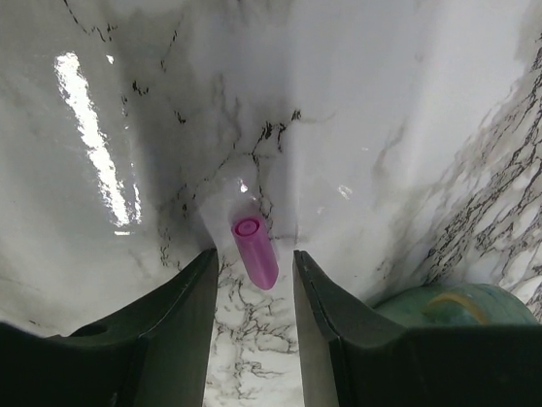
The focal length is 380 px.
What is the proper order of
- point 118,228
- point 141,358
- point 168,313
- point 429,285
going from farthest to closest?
point 429,285, point 118,228, point 168,313, point 141,358

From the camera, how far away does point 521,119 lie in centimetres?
13.9

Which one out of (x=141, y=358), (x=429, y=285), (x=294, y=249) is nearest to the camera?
(x=141, y=358)

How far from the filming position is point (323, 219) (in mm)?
150

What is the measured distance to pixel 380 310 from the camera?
0.19 metres

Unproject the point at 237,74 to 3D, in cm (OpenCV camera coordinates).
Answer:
(-0.9, -3.6, 10.6)

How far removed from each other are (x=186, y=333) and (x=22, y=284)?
84 mm

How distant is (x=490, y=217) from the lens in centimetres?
17.2

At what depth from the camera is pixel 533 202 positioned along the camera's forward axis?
17.2 centimetres

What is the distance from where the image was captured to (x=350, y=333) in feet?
0.23

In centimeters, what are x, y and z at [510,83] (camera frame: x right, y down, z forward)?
(8.0, -4.0, 12.7)

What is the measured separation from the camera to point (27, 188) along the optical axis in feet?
0.38

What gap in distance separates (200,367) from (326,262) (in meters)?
0.08

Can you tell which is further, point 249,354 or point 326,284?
point 249,354

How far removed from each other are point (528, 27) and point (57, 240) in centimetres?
16.6

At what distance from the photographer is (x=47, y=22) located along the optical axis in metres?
0.09

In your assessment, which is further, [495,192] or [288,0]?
[495,192]

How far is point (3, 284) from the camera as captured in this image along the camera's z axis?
13.6cm

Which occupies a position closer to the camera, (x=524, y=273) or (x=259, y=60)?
(x=259, y=60)

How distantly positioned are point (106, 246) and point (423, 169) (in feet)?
0.39

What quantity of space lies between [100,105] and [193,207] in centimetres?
4.5

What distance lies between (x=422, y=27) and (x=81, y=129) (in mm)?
101

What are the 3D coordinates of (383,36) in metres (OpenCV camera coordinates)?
(0.032, -0.047, 0.108)
